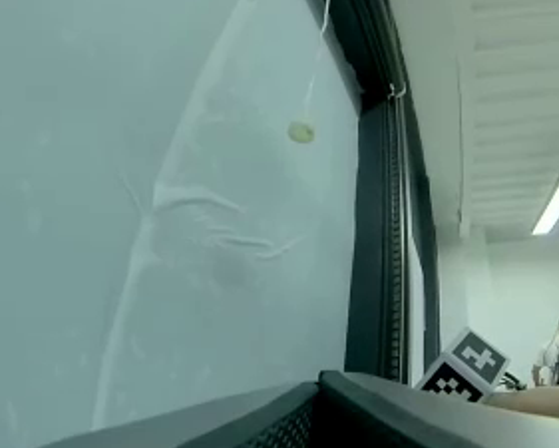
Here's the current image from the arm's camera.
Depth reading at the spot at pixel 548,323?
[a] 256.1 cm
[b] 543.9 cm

[a]

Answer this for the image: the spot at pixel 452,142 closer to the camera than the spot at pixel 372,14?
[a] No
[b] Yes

[a]

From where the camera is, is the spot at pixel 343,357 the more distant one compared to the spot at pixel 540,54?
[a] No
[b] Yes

[a]

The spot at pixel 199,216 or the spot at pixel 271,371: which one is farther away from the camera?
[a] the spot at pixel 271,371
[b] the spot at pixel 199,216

[a]

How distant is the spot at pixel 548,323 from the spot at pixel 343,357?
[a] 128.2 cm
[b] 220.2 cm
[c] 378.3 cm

[c]

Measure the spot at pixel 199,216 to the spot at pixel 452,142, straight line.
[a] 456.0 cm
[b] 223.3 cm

[b]

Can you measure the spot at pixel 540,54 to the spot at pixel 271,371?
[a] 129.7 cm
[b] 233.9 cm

[b]

